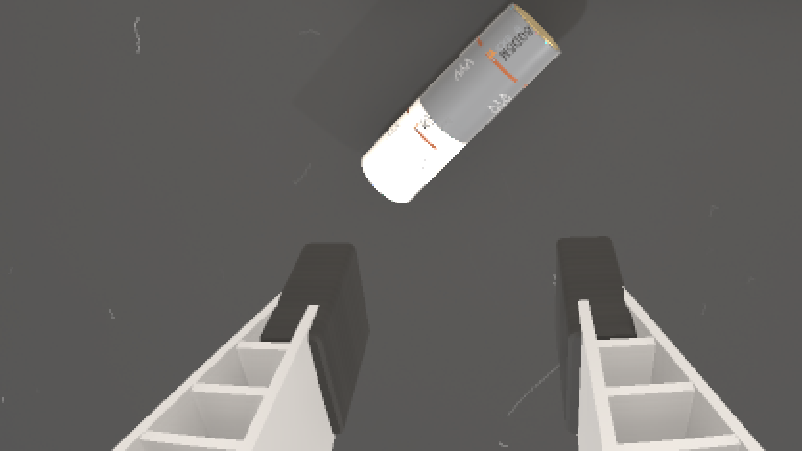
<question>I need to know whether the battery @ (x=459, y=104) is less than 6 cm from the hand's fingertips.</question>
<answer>No.</answer>
